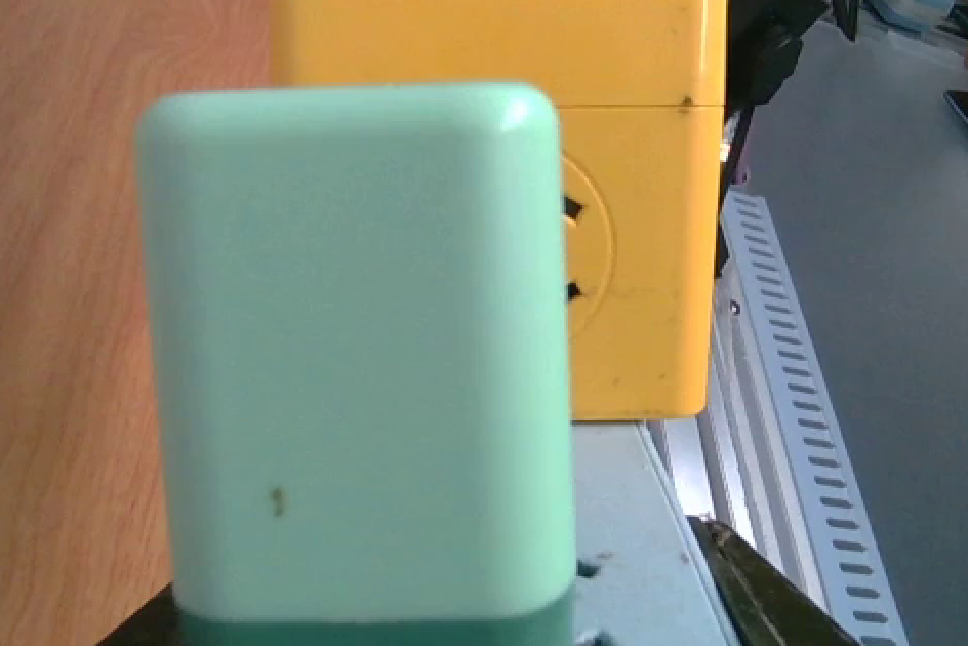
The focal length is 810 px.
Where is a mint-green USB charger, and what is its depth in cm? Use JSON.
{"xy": [355, 245], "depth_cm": 5.7}
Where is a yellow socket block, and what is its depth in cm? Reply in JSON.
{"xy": [624, 52], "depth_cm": 9.9}
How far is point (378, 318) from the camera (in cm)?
5.8
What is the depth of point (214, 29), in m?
0.458
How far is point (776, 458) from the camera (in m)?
0.404
